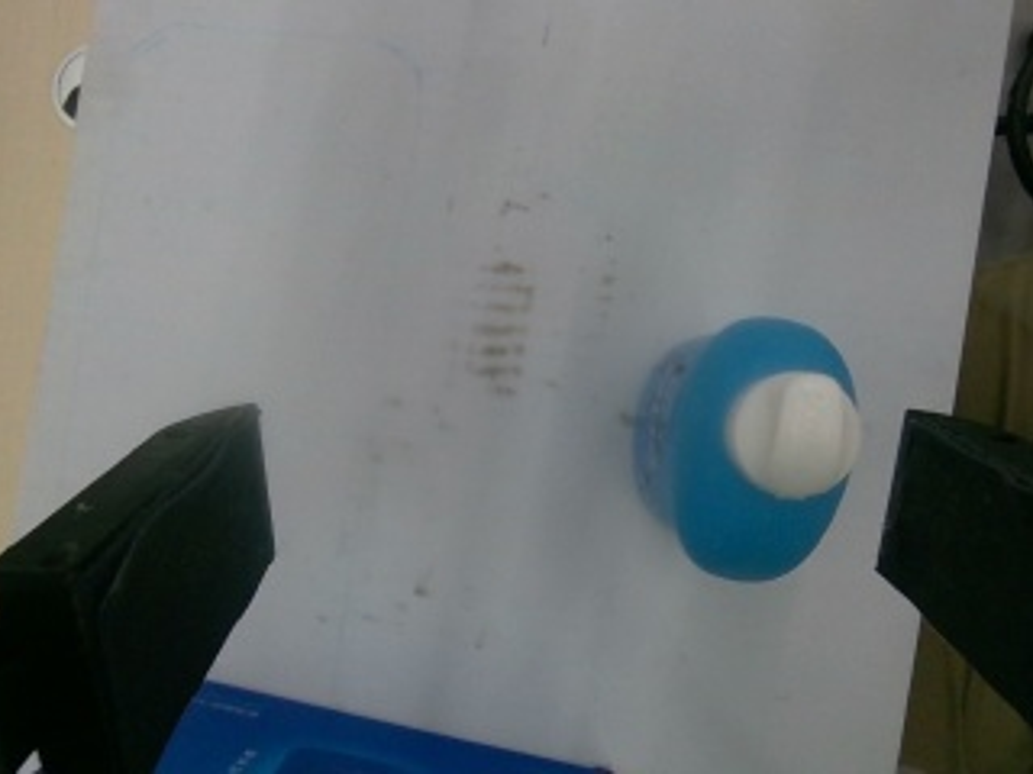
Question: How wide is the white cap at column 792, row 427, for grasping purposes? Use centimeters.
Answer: 3.3 centimeters

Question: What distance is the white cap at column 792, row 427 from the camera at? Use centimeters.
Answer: 17.6 centimeters

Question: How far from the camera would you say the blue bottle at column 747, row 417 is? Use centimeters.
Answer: 18.5 centimeters

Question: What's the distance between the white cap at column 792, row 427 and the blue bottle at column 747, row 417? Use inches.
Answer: 0.5 inches

